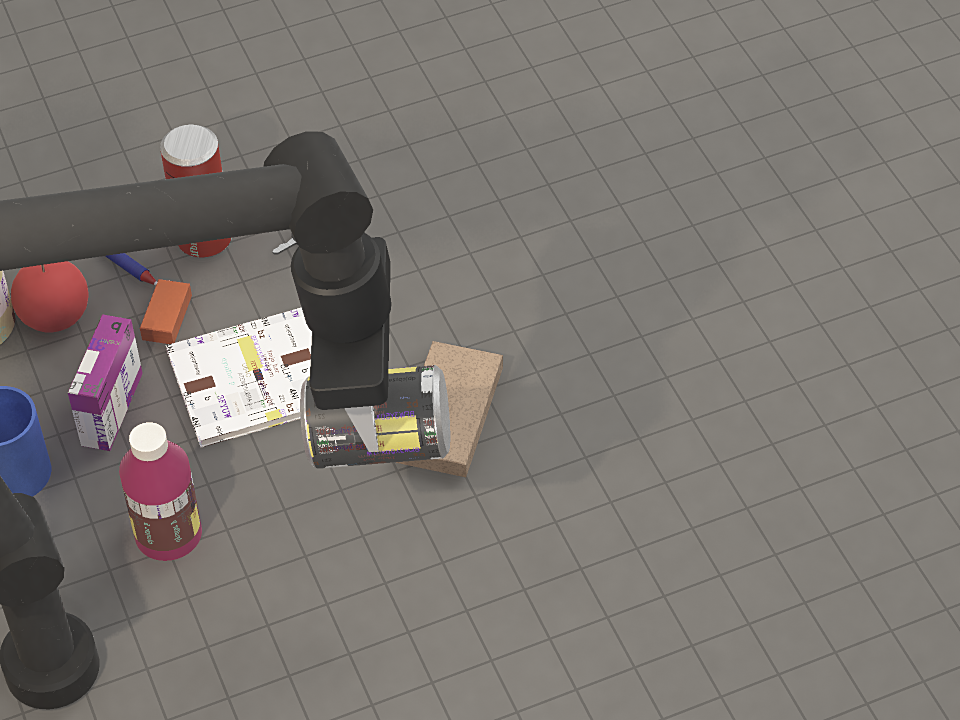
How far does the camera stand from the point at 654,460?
193.1cm

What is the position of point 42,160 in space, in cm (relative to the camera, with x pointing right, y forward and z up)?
(-43.6, 217.3, 19.9)

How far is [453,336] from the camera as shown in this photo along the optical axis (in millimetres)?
2023

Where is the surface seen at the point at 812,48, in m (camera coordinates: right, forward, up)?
(0.345, 2.262, 0.323)

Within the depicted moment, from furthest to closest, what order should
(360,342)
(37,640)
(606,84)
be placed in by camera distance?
(606,84) → (37,640) → (360,342)

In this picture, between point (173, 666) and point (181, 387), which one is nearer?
point (173, 666)

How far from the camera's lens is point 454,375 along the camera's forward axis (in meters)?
1.97

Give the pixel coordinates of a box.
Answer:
(105, 382)

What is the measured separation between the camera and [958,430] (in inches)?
76.69

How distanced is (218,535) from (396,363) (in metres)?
0.24

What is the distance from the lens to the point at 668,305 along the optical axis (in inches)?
80.48

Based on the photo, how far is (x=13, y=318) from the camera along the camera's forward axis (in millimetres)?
2027

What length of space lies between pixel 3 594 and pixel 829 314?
0.82 metres

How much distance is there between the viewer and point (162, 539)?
1845mm

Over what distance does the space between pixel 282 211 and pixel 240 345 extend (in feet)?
1.72

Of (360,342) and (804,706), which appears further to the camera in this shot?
(804,706)

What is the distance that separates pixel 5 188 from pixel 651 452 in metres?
0.70

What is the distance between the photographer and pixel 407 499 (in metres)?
1.91

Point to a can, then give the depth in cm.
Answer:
[396,423], 169.4 cm
